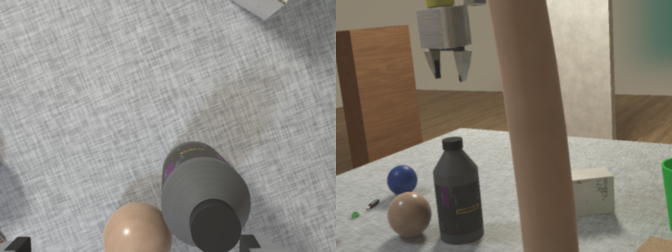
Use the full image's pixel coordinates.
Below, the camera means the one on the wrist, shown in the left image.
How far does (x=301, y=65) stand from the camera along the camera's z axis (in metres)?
0.327

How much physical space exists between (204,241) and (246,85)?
18.8cm

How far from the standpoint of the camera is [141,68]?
1.068 feet

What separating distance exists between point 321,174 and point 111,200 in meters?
0.224

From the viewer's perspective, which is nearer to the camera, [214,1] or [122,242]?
[122,242]

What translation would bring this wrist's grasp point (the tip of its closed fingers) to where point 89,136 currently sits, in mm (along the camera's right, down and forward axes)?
(-71, -29, 225)

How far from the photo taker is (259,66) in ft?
1.072

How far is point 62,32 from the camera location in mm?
321

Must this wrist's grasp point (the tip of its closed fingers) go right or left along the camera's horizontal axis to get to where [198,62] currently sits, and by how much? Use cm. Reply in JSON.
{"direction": "right", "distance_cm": 4.1}

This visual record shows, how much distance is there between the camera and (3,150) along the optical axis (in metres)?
0.331

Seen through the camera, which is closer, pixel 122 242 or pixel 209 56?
pixel 122 242

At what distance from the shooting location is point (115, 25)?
0.321m

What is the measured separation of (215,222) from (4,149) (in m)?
0.248

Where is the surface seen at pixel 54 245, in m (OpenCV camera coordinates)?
(-0.122, 0.128, 0.341)

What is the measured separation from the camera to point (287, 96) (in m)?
0.330

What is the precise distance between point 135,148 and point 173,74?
0.283 ft

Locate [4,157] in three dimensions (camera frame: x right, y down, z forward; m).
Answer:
(-0.171, 0.033, 0.332)

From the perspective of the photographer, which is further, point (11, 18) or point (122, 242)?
point (11, 18)

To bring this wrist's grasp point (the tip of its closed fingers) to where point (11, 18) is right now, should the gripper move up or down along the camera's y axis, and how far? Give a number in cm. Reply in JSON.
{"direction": "up", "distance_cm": 14.8}

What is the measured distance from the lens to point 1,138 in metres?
0.330

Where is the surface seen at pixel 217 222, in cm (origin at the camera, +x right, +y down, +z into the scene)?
(2.9, 5.7, 18.7)

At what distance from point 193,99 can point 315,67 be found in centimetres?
13.0

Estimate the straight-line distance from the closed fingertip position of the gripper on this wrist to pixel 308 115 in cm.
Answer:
28.0

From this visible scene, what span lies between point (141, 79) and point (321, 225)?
0.248 meters

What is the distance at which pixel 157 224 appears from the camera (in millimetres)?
286
